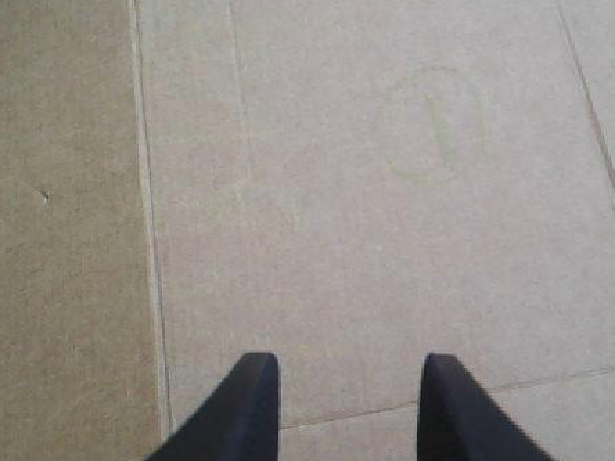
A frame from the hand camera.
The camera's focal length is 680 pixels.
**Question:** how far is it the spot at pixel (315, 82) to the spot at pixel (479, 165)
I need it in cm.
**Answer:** I'd say 8.2 centimeters.

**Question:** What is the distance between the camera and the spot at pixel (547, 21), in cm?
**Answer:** About 29.3 centimeters.

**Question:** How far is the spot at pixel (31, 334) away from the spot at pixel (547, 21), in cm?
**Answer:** 25.1 centimeters

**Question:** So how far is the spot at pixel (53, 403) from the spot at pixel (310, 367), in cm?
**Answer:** That's roughly 9.9 centimeters.

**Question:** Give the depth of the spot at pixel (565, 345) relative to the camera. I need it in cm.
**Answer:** I'd estimate 24.9 centimeters.

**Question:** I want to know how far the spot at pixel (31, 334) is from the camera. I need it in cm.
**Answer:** Its depth is about 27.9 centimeters.

